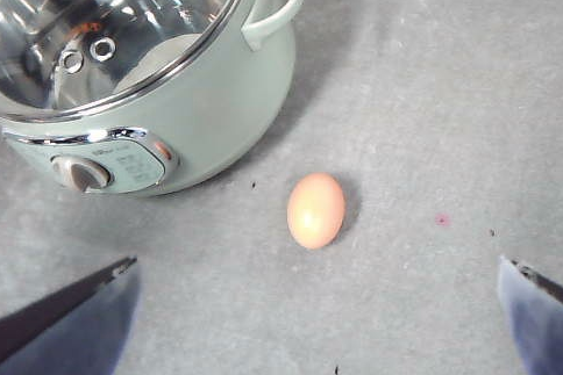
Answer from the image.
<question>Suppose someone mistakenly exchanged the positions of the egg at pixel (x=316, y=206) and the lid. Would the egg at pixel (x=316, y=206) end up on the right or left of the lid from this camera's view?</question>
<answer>left</answer>
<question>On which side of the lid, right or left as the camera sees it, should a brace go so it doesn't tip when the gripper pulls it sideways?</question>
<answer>right</answer>
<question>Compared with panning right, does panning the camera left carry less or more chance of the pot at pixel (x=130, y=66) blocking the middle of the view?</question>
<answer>more</answer>
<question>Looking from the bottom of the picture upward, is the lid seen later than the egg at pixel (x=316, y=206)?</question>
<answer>yes</answer>
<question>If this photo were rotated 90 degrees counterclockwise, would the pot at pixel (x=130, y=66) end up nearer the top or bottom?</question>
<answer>bottom</answer>
